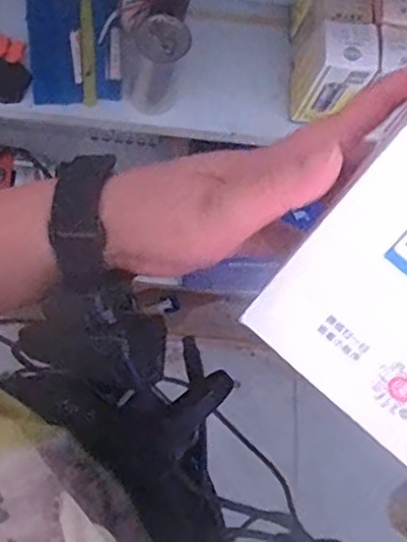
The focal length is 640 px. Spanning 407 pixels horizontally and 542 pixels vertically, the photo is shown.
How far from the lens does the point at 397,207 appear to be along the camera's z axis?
238mm

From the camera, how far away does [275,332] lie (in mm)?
264

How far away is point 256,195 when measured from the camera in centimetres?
24.9

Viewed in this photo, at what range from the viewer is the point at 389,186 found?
237 mm

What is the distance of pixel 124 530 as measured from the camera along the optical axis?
376 millimetres

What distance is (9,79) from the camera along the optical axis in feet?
2.45

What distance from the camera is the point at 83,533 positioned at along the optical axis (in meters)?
0.26

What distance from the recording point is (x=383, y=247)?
243 mm
